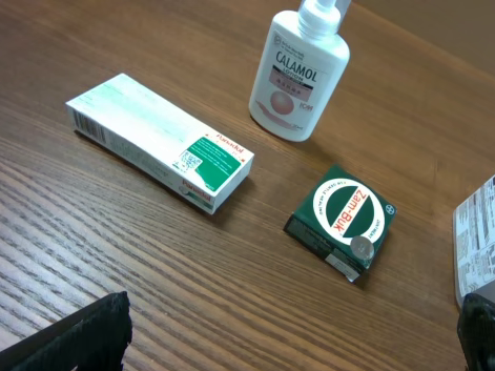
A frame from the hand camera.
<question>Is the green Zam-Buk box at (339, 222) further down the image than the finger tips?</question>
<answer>No.</answer>
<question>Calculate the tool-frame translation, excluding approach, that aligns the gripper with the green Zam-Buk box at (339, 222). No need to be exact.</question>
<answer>1 in right, 2 in down.</answer>
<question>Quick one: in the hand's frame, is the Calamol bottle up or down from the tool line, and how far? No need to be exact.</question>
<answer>2 in up.</answer>
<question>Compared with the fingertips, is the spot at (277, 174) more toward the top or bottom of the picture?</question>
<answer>Top.</answer>
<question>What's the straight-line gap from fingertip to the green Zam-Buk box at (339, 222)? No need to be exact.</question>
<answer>6 in.</answer>
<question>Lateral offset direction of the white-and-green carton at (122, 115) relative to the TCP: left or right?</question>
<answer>Left.</answer>
